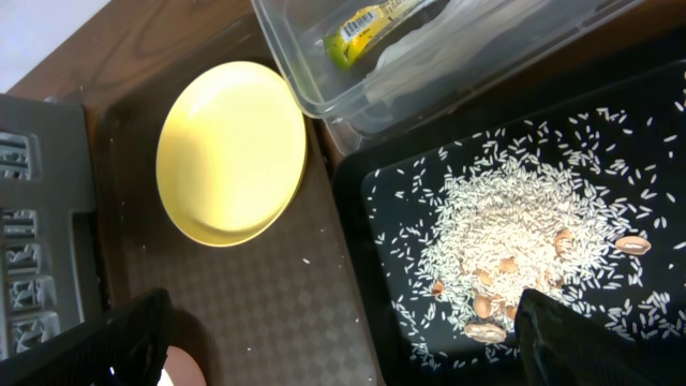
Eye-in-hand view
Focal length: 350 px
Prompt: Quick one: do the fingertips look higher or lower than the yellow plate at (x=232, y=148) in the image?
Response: lower

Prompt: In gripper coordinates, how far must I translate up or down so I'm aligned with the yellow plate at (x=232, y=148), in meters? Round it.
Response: down 0.04m

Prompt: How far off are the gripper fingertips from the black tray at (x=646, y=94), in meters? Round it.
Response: ~0.26m

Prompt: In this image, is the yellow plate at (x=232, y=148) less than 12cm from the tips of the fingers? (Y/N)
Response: N

